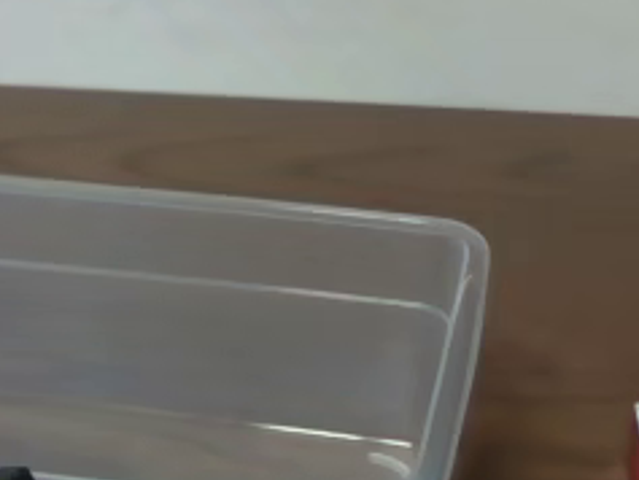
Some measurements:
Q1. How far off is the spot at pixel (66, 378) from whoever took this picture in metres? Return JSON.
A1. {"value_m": 0.366}

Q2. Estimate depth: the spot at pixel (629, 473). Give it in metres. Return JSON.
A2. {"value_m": 0.304}

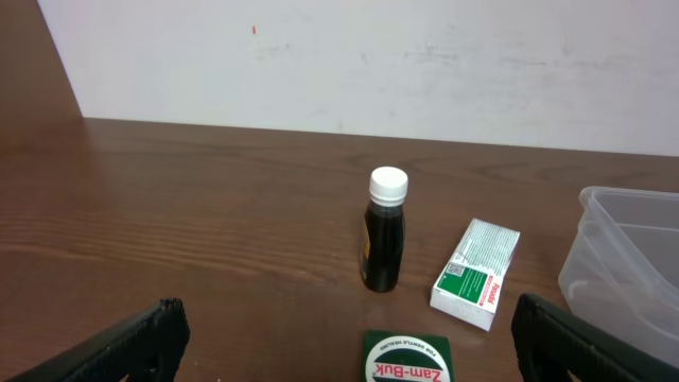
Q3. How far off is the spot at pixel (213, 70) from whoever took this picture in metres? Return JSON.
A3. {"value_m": 0.580}

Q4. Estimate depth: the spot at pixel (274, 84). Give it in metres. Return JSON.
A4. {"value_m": 0.583}

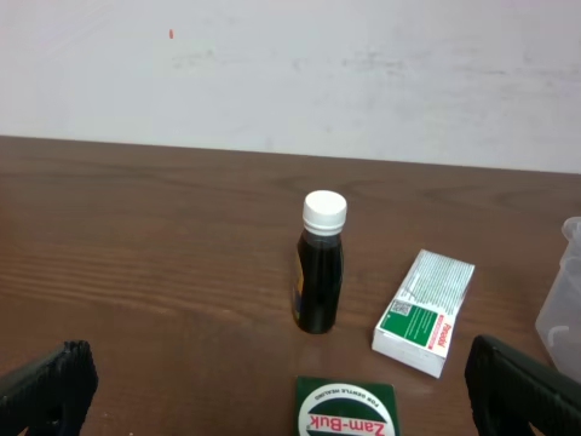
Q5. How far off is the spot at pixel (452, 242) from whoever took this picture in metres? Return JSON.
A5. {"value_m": 0.436}

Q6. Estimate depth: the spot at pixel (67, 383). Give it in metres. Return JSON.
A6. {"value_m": 0.081}

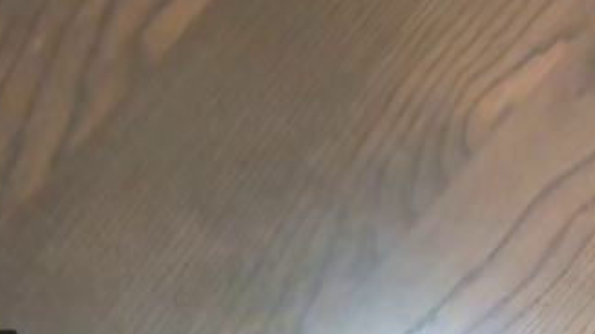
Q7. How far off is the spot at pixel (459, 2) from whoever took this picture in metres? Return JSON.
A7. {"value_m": 0.362}

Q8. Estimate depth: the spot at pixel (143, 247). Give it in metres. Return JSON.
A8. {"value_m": 0.349}

